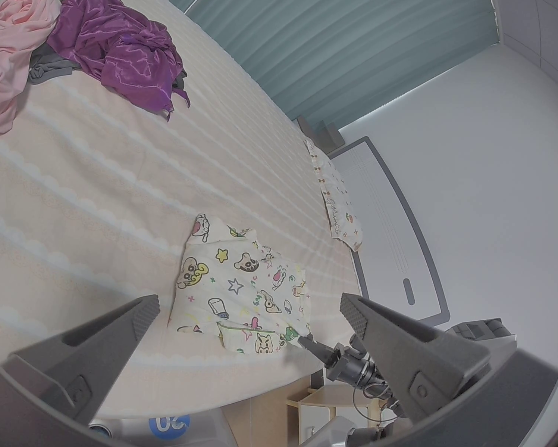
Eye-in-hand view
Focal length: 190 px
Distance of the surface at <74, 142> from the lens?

Seen from the camera, the surface at <74, 142> lies at a depth of 6.3 inches.

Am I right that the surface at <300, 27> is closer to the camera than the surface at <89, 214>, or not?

Nope.

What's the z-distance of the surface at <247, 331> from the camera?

The surface at <247, 331> sits 11.4 inches from the camera.

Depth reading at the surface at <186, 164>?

Looking through the camera, the surface at <186, 164> is about 13.2 inches away.

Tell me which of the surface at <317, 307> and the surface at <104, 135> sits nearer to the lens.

Of the surface at <317, 307> and the surface at <104, 135>, the one in front from the camera's view is the surface at <104, 135>.

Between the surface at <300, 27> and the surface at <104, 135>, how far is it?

The 3D distance between the surface at <104, 135> and the surface at <300, 27> comes to 59.3 inches.

